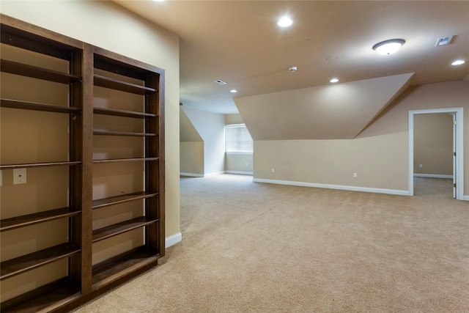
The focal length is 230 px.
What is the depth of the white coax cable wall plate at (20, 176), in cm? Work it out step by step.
Opposite edges: (19, 168), (19, 184)
Physical size: about 11.2 cm
Apparent size = 184 - 168 = 16 px
Distance from the camera = focal length * physical size / apparent size = 230 * 11.2 / 16 = 161.0 cm
